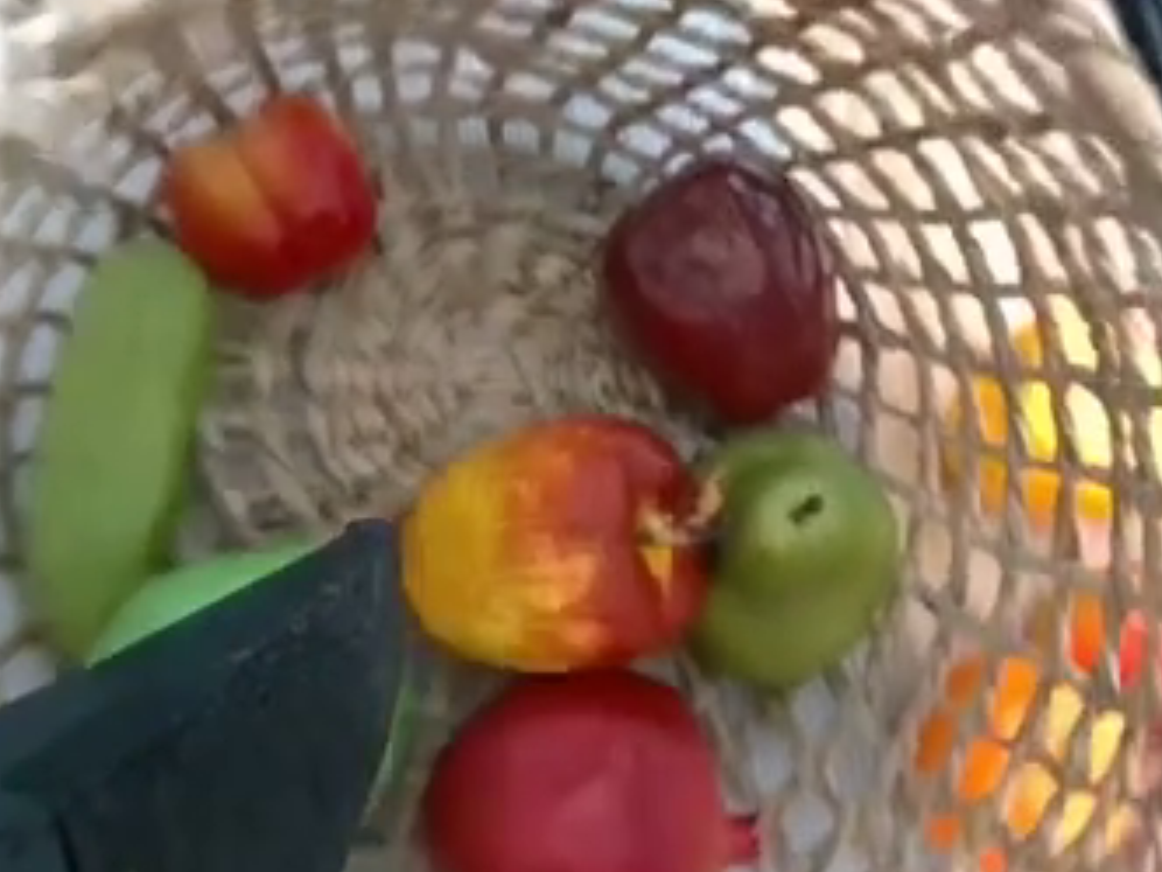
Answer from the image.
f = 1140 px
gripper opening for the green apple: 0.05 meters
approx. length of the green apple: 0.08 meters
